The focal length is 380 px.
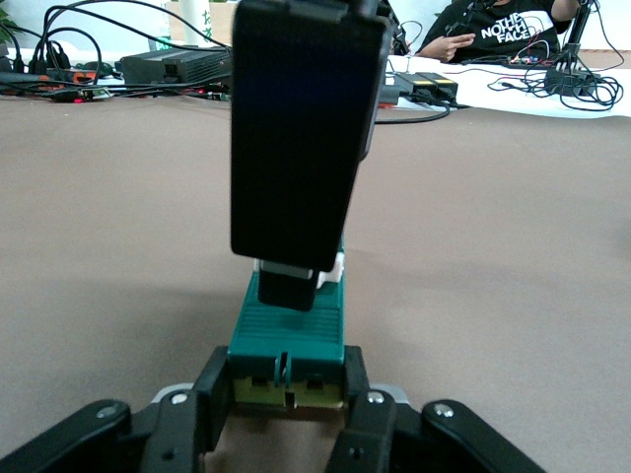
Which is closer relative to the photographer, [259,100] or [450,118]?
[259,100]

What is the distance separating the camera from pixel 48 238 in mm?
257

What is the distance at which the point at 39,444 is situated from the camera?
9.4cm

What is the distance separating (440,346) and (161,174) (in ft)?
0.954

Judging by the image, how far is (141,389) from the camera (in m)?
0.159

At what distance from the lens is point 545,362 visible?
175mm

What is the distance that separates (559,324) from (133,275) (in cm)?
23.7

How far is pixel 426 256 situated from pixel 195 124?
0.378m

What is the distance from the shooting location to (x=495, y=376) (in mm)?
167

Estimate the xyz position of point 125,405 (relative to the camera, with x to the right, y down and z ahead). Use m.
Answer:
(-0.057, 0.048, 0.111)

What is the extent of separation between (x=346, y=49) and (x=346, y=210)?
4.0 centimetres

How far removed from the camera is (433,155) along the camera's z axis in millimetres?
416

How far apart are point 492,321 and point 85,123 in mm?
536

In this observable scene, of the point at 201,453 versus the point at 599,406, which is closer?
the point at 201,453

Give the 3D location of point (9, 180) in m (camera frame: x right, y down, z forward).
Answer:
(-0.275, -0.053, 0.337)

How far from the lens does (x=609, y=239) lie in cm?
26.9

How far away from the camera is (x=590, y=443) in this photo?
0.142 meters

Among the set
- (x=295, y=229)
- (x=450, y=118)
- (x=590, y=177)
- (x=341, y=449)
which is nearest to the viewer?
(x=341, y=449)

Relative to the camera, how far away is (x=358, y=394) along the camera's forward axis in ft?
0.399

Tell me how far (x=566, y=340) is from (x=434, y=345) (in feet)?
0.219

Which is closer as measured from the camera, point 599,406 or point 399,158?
point 599,406

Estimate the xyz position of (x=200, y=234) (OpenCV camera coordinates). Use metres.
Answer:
(-0.082, -0.005, 0.266)

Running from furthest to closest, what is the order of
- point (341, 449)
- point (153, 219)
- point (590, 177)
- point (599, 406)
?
1. point (590, 177)
2. point (153, 219)
3. point (599, 406)
4. point (341, 449)
